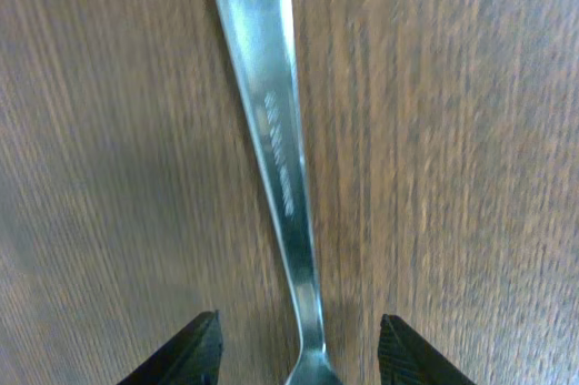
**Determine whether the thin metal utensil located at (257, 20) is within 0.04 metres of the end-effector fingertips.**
No

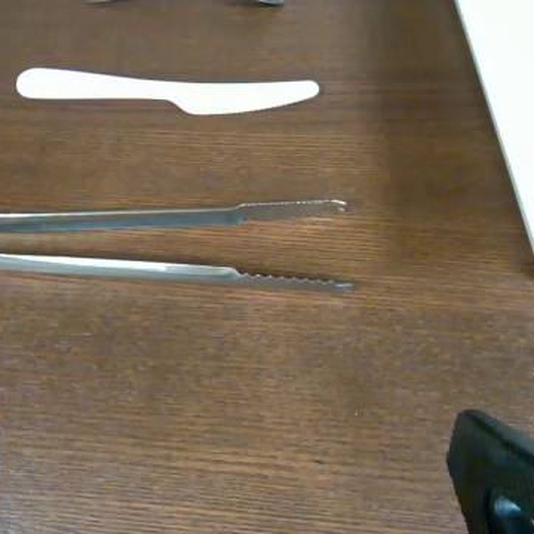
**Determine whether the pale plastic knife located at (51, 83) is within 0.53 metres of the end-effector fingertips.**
Yes

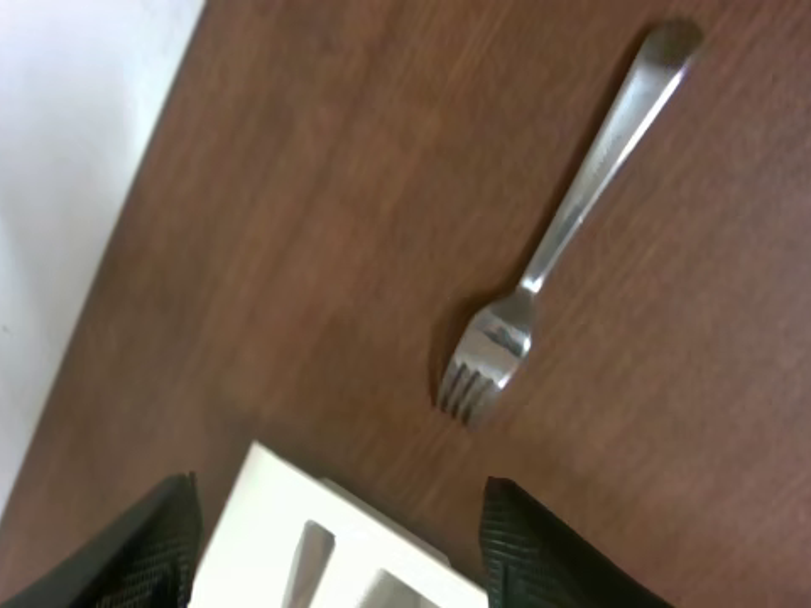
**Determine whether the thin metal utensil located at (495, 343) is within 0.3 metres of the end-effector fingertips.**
Yes

